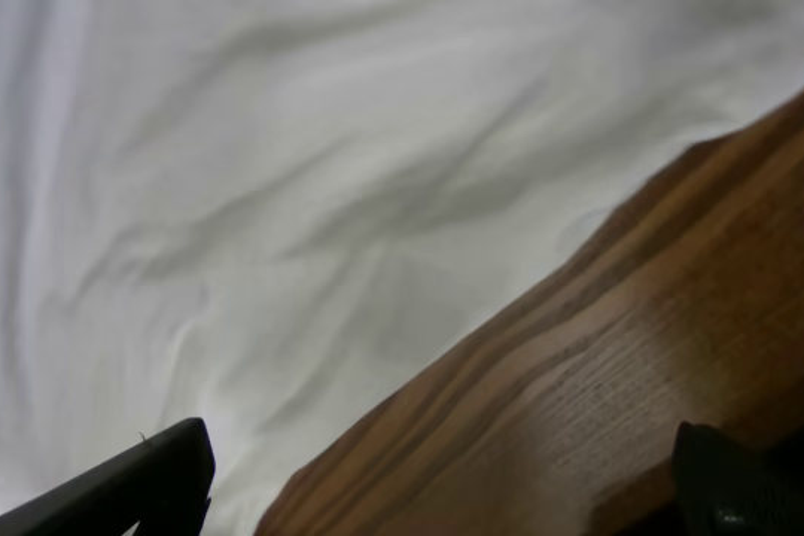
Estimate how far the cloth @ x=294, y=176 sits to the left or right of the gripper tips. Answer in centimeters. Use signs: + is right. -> -5.7
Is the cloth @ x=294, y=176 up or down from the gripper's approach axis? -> up
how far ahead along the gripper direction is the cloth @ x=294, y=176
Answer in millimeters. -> 96
